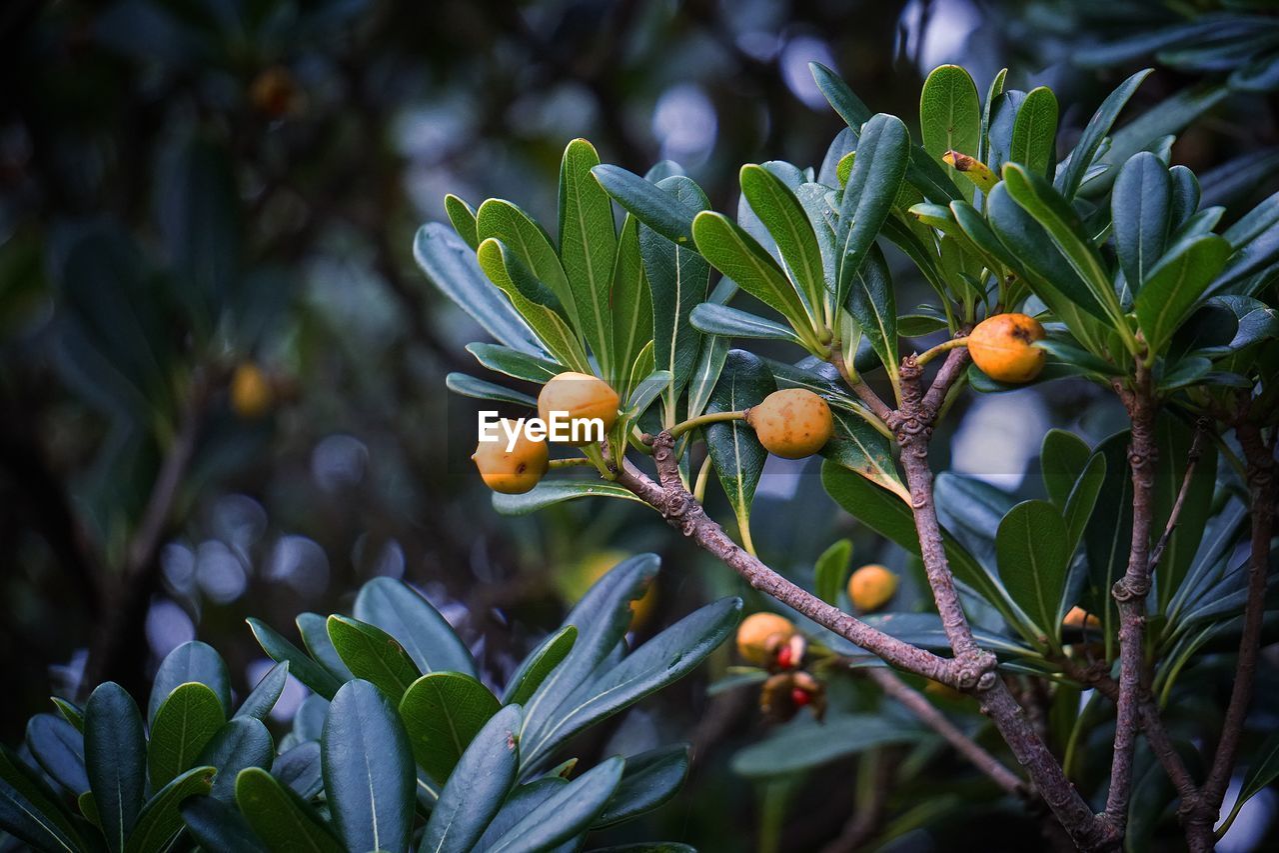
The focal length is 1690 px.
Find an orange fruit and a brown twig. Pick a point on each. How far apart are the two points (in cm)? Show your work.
Orange fruit: at (791, 423), depth ≈ 25.2 cm
Brown twig: at (945, 729), depth ≈ 32.8 cm
Difference across the image ≈ 7.0 cm
Depth difference = 32.8 - 25.2 = 7.6 cm
Total distance = √(difference across the image² + depth difference²) = √(7.0² + 7.6²) = 10.3 cm
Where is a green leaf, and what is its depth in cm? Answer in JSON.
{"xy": [588, 247], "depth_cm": 26.3}
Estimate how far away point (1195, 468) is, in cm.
27.4
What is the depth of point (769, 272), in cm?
25.0
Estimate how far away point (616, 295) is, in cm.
26.9
